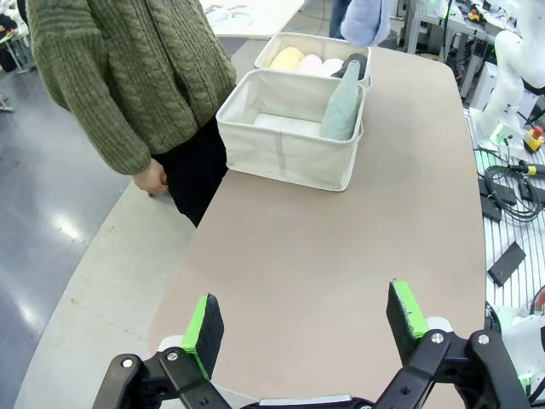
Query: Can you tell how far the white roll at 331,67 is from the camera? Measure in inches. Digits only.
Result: 31
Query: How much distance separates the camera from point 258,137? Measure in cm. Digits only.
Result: 59
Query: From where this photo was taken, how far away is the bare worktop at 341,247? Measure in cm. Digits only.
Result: 57
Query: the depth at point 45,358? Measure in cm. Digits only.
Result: 120
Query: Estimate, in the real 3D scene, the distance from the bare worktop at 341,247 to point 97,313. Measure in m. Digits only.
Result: 1.38
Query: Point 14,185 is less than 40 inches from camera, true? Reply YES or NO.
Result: NO.
